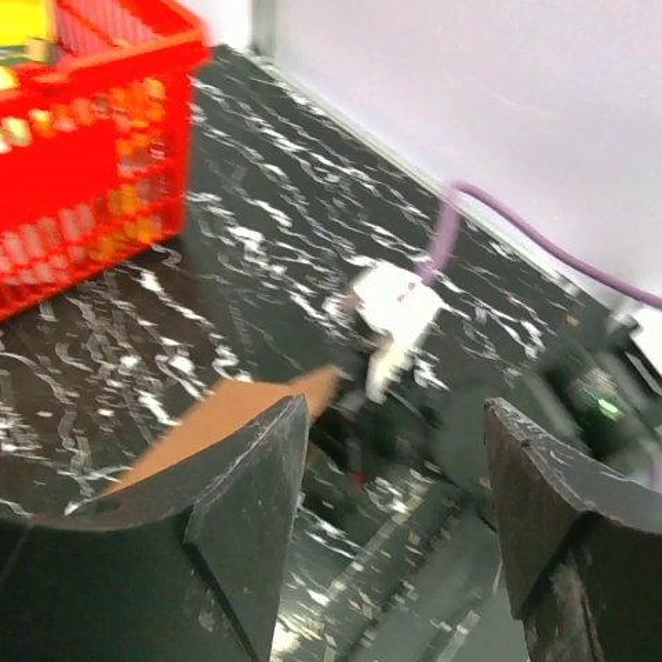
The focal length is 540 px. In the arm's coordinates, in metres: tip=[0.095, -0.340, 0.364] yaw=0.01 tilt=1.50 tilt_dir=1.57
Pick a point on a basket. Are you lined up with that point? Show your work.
Basket: pixel (72, 157)
Going straight down, the gripper lands at: (292, 615)
Error right in the picture ≈ -0.229 m
Error up in the picture ≈ 0.299 m
Picture right, in the arm's axes = (cos(yaw), sin(yaw)) = (cos(0.01), sin(0.01)) = (1.000, 0.010)
Picture up, in the arm's axes = (-sin(yaw), cos(yaw)) = (-0.010, 1.000)
Move = error right × picture right + error up × picture up = -0.229 × (1.000, 0.010) + 0.299 × (-0.010, 1.000) = (-0.232, 0.297) m
New position = tip + move = (0.095, -0.340) + (-0.232, 0.297) = (-0.137, -0.043) m
Distance to move = √((-0.232)² + 0.297²) = 0.377 m
Lined up (within 0.02 m)? 0.377 ≥ 0.02, so no
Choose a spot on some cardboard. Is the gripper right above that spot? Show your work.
Cardboard: pixel (235, 403)
Going straight down, the gripper lands at: (292, 615)
Error right in the picture ≈ -0.071 m
Error up in the picture ≈ 0.147 m
Picture right, in the arm's axes = (cos(yaw), sin(yaw)) = (cos(0.01), sin(0.01)) = (1.000, 0.010)
Picture up, in the arm's axes = (-sin(yaw), cos(yaw)) = (-0.010, 1.000)
Move = error right × picture right + error up × picture up = -0.071 × (1.000, 0.010) + 0.147 × (-0.010, 1.000) = (-0.072, 0.146) m
New position = tip + move = (0.095, -0.340) + (-0.072, 0.146) = (0.023, -0.194) m
Distance to move = √((-0.072)² + 0.146²) = 0.163 m
Lined up (within 0.02 m)? 0.163 ≥ 0.02, so no
